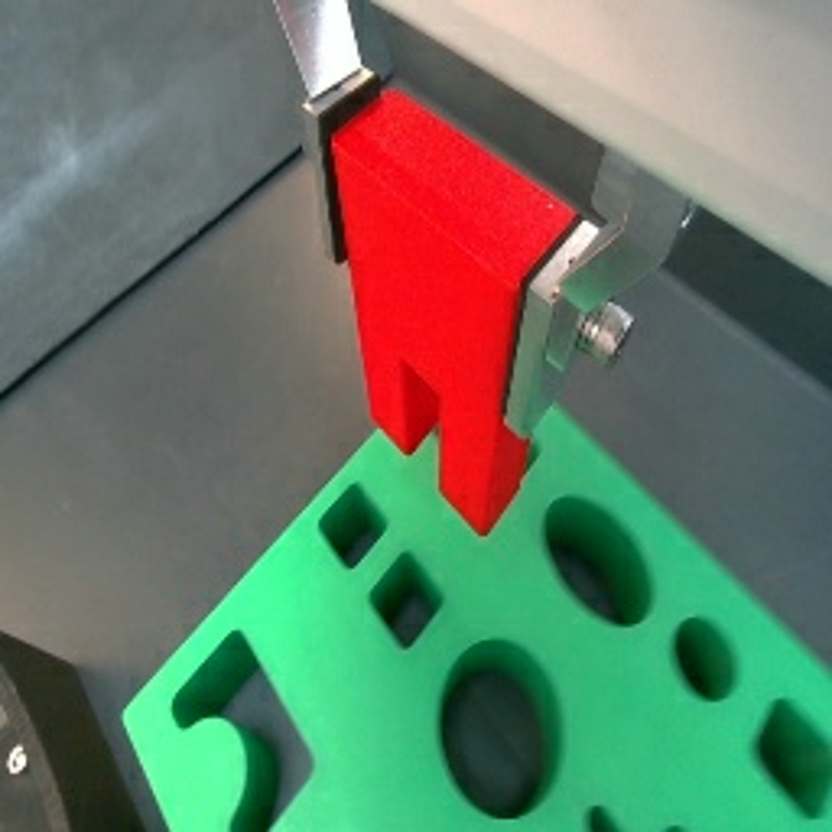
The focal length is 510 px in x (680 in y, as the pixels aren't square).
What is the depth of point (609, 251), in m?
0.097
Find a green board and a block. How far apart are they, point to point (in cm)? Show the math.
Green board: pixel (661, 693), depth ≈ 21.1 cm
Block: pixel (446, 242), depth ≈ 11.7 cm
Gap across the image ≈ 15.3 cm
Depth gap = 21.1 - 11.7 = 9.4 cm
Distance = √(gap across the image² + depth gap²) = √(15.3² + 9.4²) = 18.0 cm
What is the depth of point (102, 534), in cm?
31.3
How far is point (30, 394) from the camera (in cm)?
36.4
